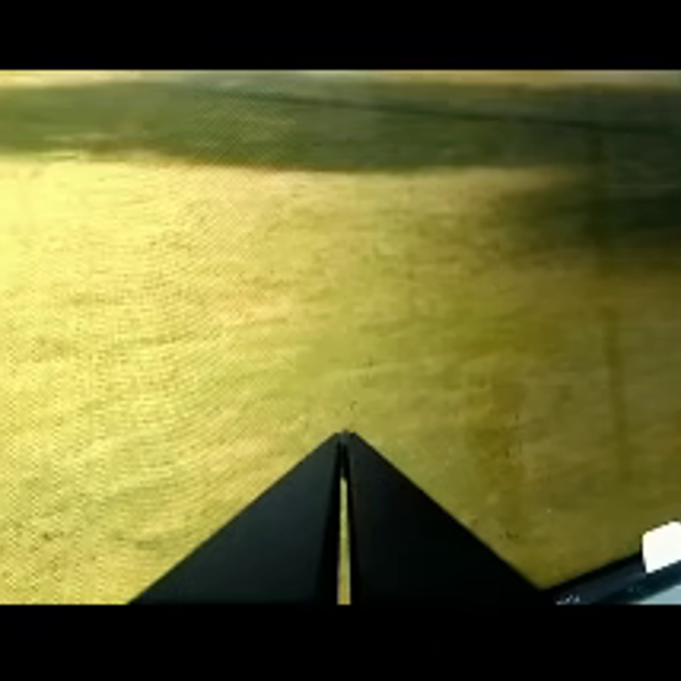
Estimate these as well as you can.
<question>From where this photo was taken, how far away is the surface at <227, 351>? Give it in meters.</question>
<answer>0.33 m</answer>
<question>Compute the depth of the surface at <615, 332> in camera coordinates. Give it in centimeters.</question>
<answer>44 cm</answer>
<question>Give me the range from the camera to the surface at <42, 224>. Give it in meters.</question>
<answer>0.30 m</answer>
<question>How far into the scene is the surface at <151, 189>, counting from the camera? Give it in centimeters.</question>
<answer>32 cm</answer>
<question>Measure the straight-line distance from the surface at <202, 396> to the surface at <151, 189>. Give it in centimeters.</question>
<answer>9 cm</answer>
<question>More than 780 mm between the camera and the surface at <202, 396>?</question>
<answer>no</answer>
